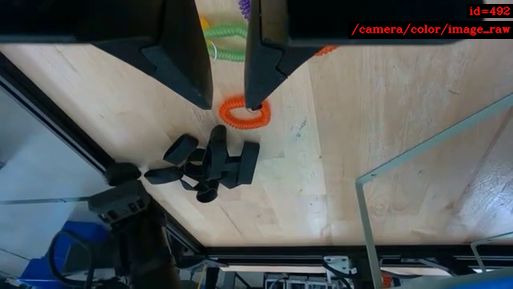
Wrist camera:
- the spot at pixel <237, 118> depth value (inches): 11.7
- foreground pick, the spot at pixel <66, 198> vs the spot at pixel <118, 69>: spot at pixel <118, 69>
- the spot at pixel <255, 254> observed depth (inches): 22.9
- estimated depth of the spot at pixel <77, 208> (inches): 100.5
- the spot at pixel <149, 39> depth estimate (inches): 2.2
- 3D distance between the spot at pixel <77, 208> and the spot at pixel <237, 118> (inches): 115.5
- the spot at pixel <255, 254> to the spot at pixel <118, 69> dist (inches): 18.9
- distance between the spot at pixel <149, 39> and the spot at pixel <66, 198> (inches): 118.2
